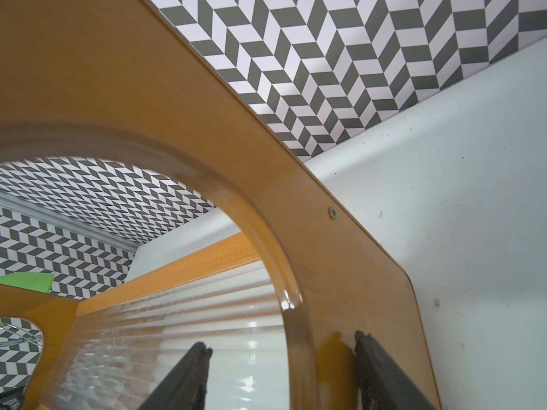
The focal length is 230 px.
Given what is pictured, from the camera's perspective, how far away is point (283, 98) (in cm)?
34.0

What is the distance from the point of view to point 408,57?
0.287 m

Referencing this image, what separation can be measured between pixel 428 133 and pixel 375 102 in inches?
3.20

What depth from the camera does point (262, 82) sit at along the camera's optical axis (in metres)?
0.323

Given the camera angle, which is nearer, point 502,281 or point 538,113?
point 502,281

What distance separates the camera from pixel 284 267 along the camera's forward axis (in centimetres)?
7.7

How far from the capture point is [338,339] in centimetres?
8.3

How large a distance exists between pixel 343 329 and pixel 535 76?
1.059 ft

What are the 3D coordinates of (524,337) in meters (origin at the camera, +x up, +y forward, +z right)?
(-0.085, 0.165, 0.173)

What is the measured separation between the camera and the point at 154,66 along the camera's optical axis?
0.214 feet

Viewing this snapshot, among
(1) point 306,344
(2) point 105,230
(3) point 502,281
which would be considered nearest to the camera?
(1) point 306,344

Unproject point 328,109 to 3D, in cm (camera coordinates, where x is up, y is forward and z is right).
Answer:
(12.9, 34.8, 8.0)

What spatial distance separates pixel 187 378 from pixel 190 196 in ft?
1.754

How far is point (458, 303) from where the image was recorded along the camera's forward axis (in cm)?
19.7

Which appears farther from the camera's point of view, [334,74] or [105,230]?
[105,230]

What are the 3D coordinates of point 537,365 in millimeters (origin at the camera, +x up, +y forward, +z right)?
(-98, 155, 172)

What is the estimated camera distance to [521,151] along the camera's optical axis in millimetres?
224

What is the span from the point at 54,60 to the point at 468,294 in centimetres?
27.2

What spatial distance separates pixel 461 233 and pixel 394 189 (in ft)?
0.259

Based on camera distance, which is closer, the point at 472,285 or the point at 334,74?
the point at 472,285

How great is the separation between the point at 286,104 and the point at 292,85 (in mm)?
27

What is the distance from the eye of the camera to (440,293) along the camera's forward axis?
209 millimetres

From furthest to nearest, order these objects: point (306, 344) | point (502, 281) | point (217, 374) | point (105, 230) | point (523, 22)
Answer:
point (105, 230), point (523, 22), point (217, 374), point (502, 281), point (306, 344)
